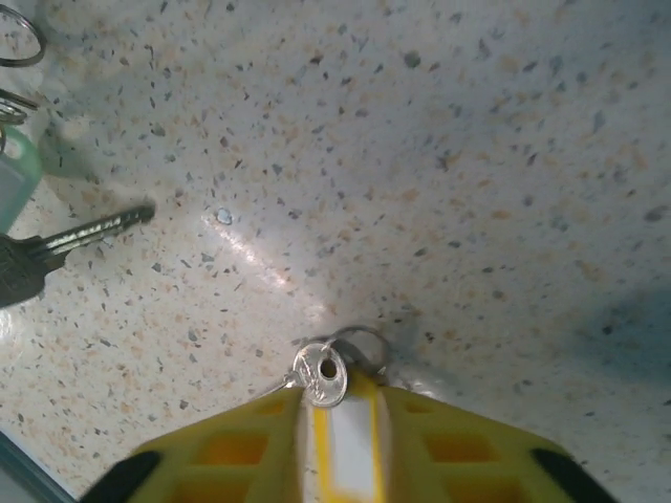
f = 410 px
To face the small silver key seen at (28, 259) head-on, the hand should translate 83 millimetres left and 24 millimetres up.
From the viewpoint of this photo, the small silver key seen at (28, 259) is 107 millimetres away.
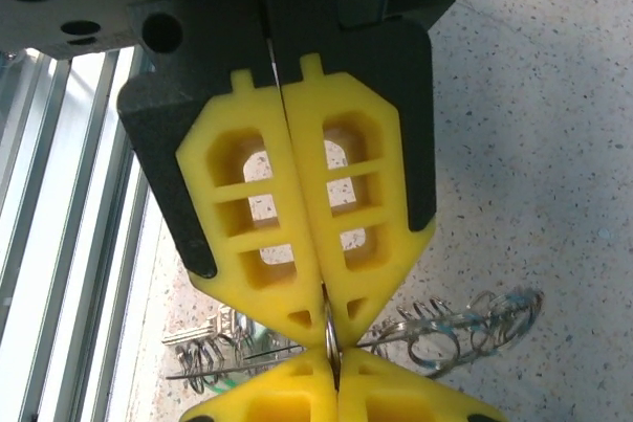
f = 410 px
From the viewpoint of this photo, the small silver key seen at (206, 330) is 236 millimetres away.
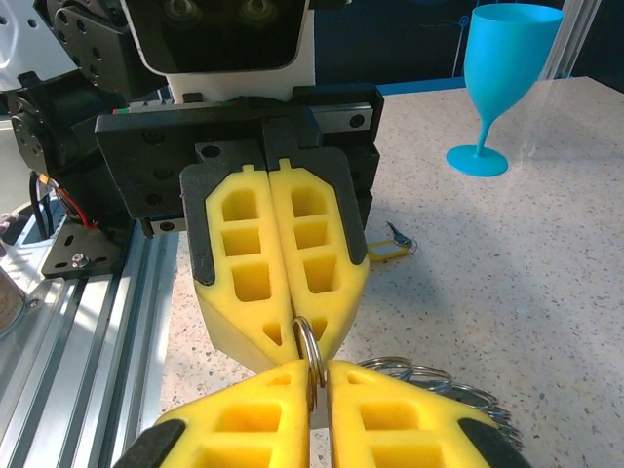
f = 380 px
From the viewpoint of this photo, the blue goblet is 349 millimetres away.
